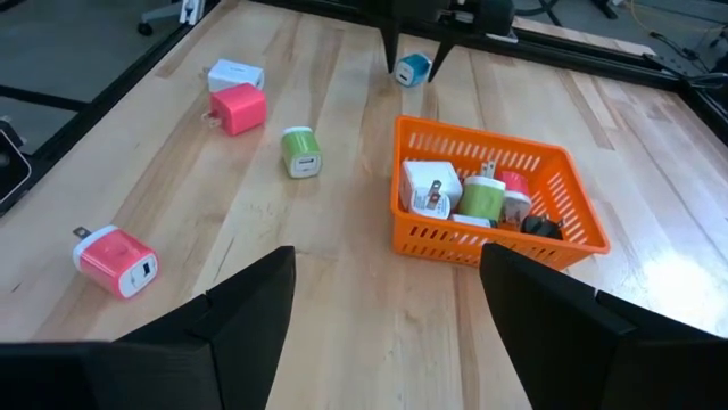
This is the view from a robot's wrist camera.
1. From the fingertips, how far forward (along the gripper axis) is the orange basket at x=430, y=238?
About 14.2 cm
2. In this wrist-cam shot, is the orange basket on the left or the right side of the fingers?
Right
